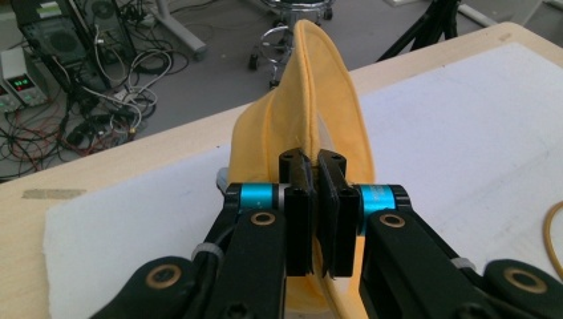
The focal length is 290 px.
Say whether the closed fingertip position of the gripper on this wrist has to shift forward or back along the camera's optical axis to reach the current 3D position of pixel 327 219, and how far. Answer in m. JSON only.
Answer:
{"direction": "back", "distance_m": 0.028}

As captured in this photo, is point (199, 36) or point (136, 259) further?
point (199, 36)

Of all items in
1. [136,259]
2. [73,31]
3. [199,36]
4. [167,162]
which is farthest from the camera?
[199,36]

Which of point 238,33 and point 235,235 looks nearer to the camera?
point 235,235

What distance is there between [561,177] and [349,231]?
1.423 feet

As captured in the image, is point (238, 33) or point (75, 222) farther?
point (238, 33)

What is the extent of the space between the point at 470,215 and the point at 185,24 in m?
1.760

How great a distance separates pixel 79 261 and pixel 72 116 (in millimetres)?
1228

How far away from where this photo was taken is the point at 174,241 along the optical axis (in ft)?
0.947

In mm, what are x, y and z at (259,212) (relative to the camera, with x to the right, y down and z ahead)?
(-6, 13, 74)

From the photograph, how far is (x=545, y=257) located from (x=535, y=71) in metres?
0.356

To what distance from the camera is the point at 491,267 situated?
0.057 metres

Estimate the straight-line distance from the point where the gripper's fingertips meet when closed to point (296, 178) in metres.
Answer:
0.024

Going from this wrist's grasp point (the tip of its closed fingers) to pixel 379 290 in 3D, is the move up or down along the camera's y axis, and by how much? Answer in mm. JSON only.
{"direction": "down", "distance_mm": 24}

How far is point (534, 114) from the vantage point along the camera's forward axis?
0.425 metres

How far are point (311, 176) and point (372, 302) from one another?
40 mm

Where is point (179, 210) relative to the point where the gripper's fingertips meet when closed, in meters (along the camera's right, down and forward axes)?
(-0.119, 0.047, 0.195)

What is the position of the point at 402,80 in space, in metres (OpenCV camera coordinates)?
(0.193, -0.126, 0.456)

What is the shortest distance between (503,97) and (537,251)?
252 millimetres

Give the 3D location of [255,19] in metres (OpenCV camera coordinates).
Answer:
(-0.156, -0.843, 1.728)

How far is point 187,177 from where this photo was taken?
33.3 cm

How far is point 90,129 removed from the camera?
1.153 meters

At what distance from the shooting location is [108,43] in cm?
133.4

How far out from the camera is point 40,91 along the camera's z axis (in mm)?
1231

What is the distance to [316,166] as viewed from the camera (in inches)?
4.30

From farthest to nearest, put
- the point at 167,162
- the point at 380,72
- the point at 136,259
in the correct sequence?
1. the point at 380,72
2. the point at 167,162
3. the point at 136,259

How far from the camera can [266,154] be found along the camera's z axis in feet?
0.497
